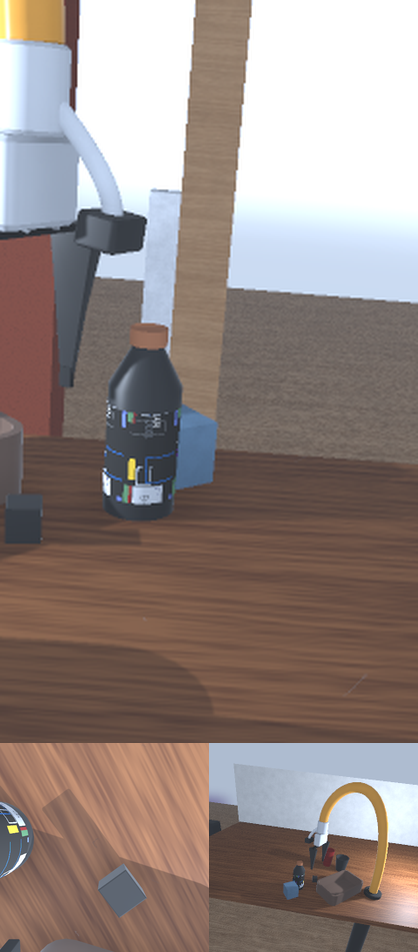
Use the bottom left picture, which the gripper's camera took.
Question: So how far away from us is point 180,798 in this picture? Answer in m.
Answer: It's about 0.220 meters away.

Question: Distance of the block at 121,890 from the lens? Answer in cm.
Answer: Somewhere near 19.8 centimeters.

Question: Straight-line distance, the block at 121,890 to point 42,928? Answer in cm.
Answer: About 8.2 centimeters apart.

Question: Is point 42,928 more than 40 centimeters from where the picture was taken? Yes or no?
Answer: No

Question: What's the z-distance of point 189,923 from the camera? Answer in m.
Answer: About 0.231 meters from the camera.

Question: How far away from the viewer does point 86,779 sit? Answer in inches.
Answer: Depth: 8.6 inches.

